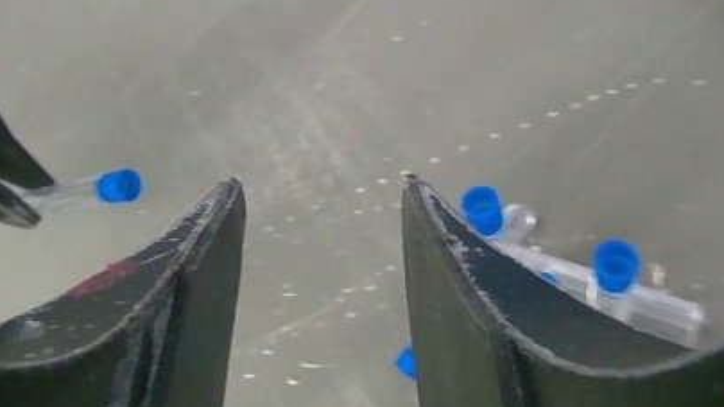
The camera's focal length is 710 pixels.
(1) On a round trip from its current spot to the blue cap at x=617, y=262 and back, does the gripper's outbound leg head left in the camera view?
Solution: no
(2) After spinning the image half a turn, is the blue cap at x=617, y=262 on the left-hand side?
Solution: yes
